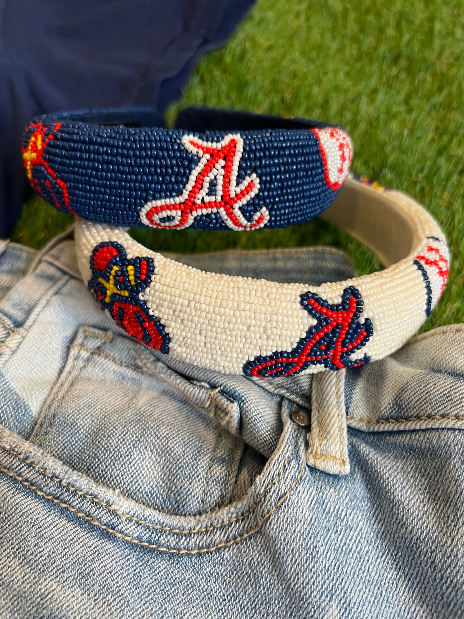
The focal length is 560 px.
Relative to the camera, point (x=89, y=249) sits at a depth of 222 millimeters.
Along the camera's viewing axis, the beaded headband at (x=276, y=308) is 200 millimeters out.
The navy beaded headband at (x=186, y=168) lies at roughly 206 millimeters from the camera.
